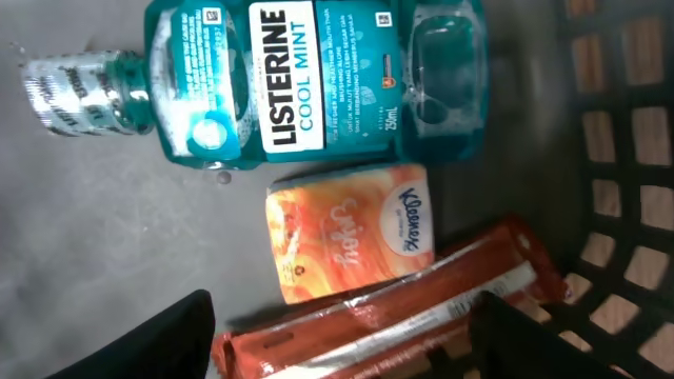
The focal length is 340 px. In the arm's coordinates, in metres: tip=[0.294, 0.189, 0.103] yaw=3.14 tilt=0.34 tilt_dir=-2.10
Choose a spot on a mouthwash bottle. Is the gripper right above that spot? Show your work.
Mouthwash bottle: pixel (315, 78)
Going straight down, the gripper lands at: (314, 245)
Error right in the image: about -0.001 m
Error up in the image: about 0.069 m
Image right, in the arm's axes = (cos(yaw), sin(yaw)) = (cos(3.14), sin(3.14)) = (-1.000, 0.002)
Image up, in the arm's axes = (-sin(yaw), cos(yaw)) = (-0.002, -1.000)
Move = error right * image right + error up * image up = -0.001 * (-1.000, 0.002) + 0.069 * (-0.002, -1.000) = (0.001, -0.069) m
Goal = tip + move = (0.294, 0.189) + (0.001, -0.069) = (0.295, 0.120) m
Length of the move = sqrt(0.001^2 + (-0.069)^2) = 0.069 m
Lined up (within 0.02 m)? 0.069 >= 0.02, so no
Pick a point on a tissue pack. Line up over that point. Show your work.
Tissue pack: pixel (353, 232)
Going straight down, the gripper lands at: (314, 245)
Error right in the image: about 0.017 m
Error up in the image: about 0.006 m
Image right, in the arm's axes = (cos(yaw), sin(yaw)) = (cos(3.14), sin(3.14)) = (-1.000, 0.002)
Image up, in the arm's axes = (-sin(yaw), cos(yaw)) = (-0.002, -1.000)
Move = error right * image right + error up * image up = 0.017 * (-1.000, 0.002) + 0.006 * (-0.002, -1.000) = (-0.017, -0.006) m
Goal = tip + move = (0.294, 0.189) + (-0.017, -0.006) = (0.277, 0.183) m
Length of the move = sqrt((-0.017)^2 + (-0.006)^2) = 0.018 m
Lined up already (within 0.02 m)? 0.018 < 0.02, so yes
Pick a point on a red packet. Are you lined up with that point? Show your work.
Red packet: pixel (400, 305)
Going straight down, the gripper lands at: (314, 245)
Error right in the image: about 0.041 m
Error up in the image: about -0.031 m
Image right, in the arm's axes = (cos(yaw), sin(yaw)) = (cos(3.14), sin(3.14)) = (-1.000, 0.002)
Image up, in the arm's axes = (-sin(yaw), cos(yaw)) = (-0.002, -1.000)
Move = error right * image right + error up * image up = 0.041 * (-1.000, 0.002) + (-0.031) * (-0.002, -1.000) = (-0.041, 0.031) m
Goal = tip + move = (0.294, 0.189) + (-0.041, 0.031) = (0.253, 0.220) m
Length of the move = sqrt((-0.041)^2 + 0.031^2) = 0.051 m
Lined up (within 0.02 m)? 0.051 >= 0.02, so no
